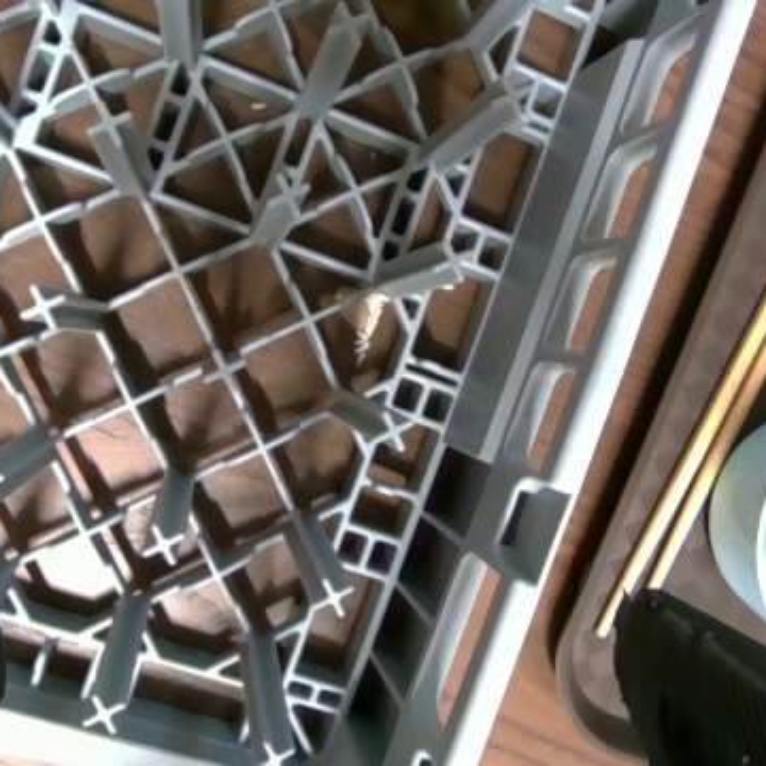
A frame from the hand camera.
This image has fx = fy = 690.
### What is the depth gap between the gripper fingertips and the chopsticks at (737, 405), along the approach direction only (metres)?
0.213 metres along the approach axis.

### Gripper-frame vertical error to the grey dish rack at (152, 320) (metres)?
The gripper should go 0.030 metres down.

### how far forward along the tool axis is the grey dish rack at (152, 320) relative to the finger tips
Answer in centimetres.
Still 19.8 centimetres.

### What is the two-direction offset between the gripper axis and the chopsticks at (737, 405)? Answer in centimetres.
You'd move 20.2 centimetres right and 7.7 centimetres down.

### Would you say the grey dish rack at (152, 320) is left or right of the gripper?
The answer is left.

